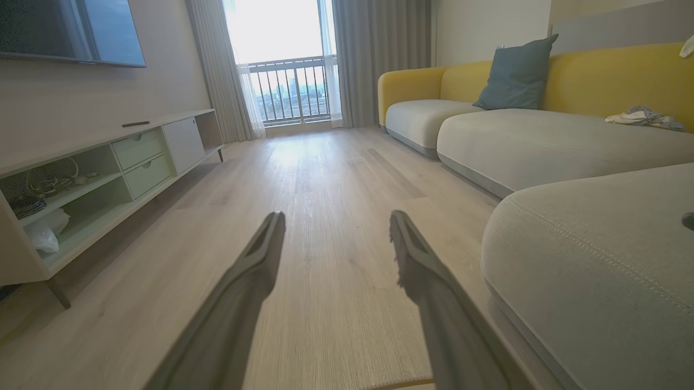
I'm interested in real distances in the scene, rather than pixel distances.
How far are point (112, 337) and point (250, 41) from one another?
350.2 centimetres

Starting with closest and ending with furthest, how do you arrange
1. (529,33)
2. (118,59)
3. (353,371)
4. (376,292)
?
(353,371), (376,292), (118,59), (529,33)

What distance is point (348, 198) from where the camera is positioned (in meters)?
1.509

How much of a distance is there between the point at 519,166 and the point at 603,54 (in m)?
0.826

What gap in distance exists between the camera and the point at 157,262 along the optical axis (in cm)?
109.2

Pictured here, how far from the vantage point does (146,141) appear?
1.383 meters

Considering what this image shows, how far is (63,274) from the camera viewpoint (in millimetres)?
1066

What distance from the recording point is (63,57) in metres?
1.210

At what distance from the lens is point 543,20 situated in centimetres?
189.4

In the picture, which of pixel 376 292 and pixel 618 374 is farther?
pixel 376 292

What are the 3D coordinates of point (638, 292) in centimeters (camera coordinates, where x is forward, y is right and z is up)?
(32.8, 38.9, -13.9)

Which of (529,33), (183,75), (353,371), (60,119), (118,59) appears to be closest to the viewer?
(353,371)

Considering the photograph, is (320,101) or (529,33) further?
(320,101)

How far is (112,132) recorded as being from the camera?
3.960 ft

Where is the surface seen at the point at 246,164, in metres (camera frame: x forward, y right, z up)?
(2.387, -0.878, 0.202)

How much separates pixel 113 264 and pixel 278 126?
279.5 centimetres

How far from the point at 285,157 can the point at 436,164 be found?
1368 millimetres

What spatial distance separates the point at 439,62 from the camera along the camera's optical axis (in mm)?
3479

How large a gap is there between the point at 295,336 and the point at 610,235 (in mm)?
710

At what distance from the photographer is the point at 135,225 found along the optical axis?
4.762ft

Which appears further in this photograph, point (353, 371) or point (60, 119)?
point (60, 119)

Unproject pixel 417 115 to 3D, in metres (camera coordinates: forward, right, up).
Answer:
(2.085, 0.569, 0.569)

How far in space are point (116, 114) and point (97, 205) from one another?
30.08 inches
